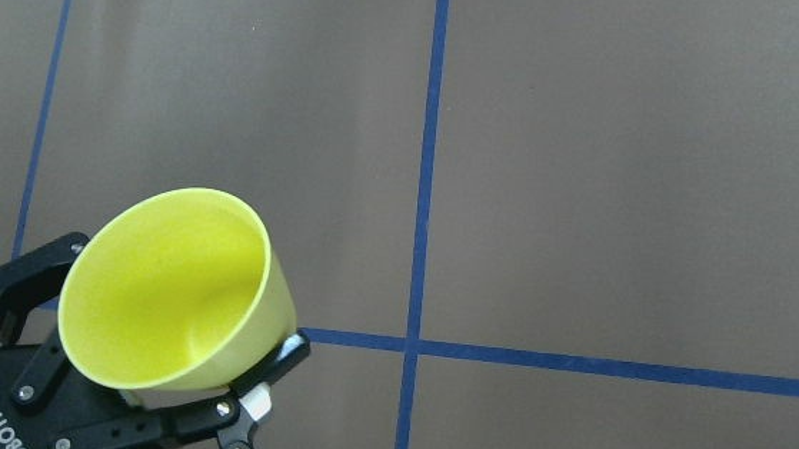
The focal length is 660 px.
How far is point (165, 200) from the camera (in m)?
0.27
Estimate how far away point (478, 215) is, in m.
0.46
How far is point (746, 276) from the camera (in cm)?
39.4
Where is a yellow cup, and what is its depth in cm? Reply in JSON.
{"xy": [176, 299], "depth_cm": 29.2}
